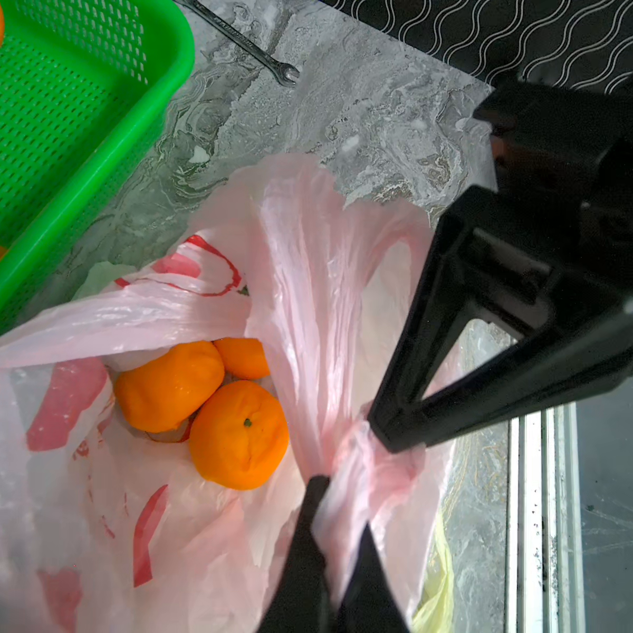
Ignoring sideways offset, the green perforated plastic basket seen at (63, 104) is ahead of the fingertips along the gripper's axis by 0.327 m.
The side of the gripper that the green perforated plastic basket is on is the left.
